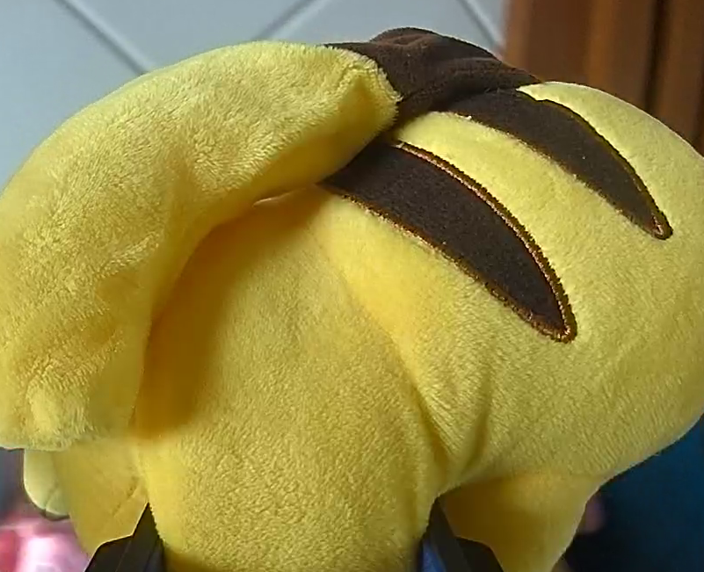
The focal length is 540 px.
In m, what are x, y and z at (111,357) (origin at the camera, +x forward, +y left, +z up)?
(0.080, 0.038, -0.011)

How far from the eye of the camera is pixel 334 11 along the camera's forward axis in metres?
0.681

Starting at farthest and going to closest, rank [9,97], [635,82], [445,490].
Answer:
[635,82]
[9,97]
[445,490]

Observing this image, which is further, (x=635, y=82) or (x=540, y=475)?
(x=635, y=82)

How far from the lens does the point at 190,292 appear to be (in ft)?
0.315

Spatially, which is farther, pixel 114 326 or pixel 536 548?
pixel 536 548

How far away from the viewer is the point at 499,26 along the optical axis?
74.9cm

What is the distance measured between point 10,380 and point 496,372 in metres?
0.081

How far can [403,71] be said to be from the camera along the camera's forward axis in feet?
0.379

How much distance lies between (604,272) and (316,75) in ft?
0.216

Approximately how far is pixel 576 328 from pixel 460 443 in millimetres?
30

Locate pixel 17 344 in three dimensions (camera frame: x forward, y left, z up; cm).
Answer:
(7.2, 5.2, -0.8)

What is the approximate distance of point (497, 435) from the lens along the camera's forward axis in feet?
0.316

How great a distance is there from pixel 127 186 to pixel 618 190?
0.299ft

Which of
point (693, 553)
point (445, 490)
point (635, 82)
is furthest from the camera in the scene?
point (635, 82)

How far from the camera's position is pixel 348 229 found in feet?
0.333

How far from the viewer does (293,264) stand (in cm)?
10.0

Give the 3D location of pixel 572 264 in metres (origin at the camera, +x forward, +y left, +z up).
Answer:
(0.094, -0.040, 0.005)

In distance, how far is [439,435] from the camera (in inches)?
3.68

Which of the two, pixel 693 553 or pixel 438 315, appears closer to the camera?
pixel 438 315

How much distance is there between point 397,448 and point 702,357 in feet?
0.221

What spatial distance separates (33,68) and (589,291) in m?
0.743

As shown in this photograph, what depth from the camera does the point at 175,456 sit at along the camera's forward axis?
0.087 metres
